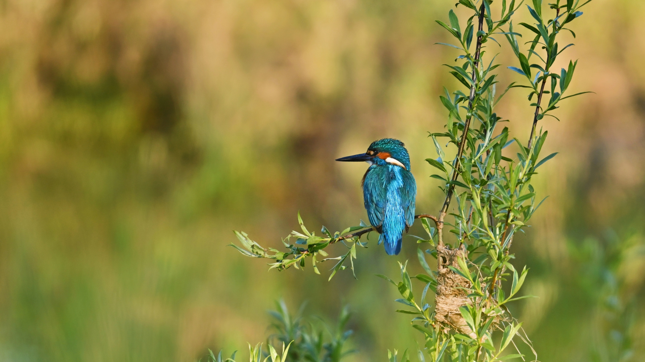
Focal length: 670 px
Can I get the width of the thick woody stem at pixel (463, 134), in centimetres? 0.5
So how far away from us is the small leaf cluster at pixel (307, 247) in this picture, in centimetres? 77.6
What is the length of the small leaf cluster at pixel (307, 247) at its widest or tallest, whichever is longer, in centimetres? 15.6
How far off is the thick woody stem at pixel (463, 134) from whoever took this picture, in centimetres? 72.0
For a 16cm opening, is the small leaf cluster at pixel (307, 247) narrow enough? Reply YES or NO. YES
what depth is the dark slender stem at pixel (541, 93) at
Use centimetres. 68.8
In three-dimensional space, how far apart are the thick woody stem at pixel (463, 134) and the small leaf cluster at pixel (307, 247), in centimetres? 22.0
